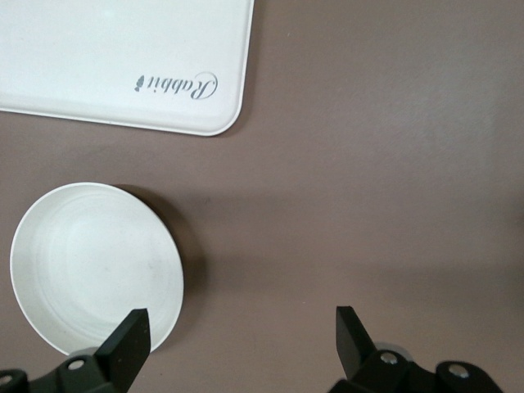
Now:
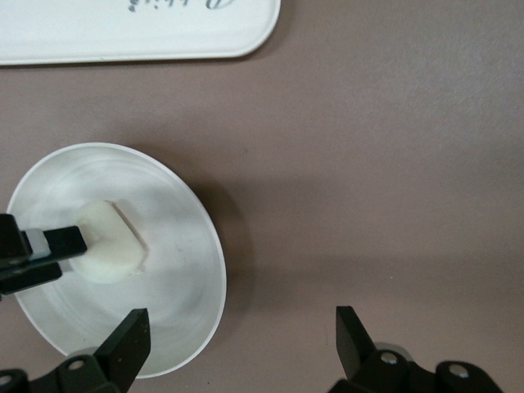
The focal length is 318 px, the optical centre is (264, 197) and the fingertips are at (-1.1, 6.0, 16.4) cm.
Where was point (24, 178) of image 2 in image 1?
[33, 205]
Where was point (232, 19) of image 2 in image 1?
[208, 108]
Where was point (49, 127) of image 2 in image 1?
[59, 165]
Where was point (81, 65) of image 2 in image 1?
[92, 123]
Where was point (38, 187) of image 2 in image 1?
[42, 213]
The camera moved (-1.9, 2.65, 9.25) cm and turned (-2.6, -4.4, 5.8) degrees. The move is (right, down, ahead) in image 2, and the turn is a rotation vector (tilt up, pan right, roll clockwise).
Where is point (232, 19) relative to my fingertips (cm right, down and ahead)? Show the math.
Same point in image 1: (208, 108)
Lens distortion: small
Corrected for the turn = (208, 108) rotated by (2.6, 4.4, -5.8) degrees = (223, 98)
Shift in y = 98 - 19 = 79 px
Pixels from centre = 98 - 197 = -99 px
Depth = (focal length * move down - pixels from centre * move ahead) / shift = (318 * 2.65 - (-99) * 9.25) / 79 = (842.7 - (-915.75)) / 79 = 1758.45 / 79 = 22.3 cm
Right of the camera ≈ -2.3 cm
Down from the camera ≈ -12.7 cm
From the fingertips = (right, down, depth) - fingertips = (-2.3, -12.7, 22.3) - (-1.1, 6.0, 16.4) = (-1.2, -18.7, 5.9) cm
If I closed now, would that point be between the fingertips? no
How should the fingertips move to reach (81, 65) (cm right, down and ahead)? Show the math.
Same point in image 1: (92, 123)
Lens distortion: small
Corrected for the turn = (92, 123) rotated by (2.6, 4.4, -5.8) degrees = (114, 127)
Shift in y = 127 - 65 = 62 px
Pixels from centre = 127 - 197 = -70 px
Depth = (focal length * move down - pixels from centre * move ahead) / shift = (318 * 2.65 - (-70) * 9.25) / 62 = (842.7 - (-647.5)) / 62 = 1490.2 / 62 = 24.0 cm
Right of the camera ≈ -14.0 cm
Down from the camera ≈ -10.1 cm
From the fingertips = (right, down, depth) - fingertips = (-14.0, -10.1, 24.0) - (-1.1, 6.0, 16.4) = (-12.9, -16.1, 7.6) cm
If I closed now, would that point be between the fingertips? no
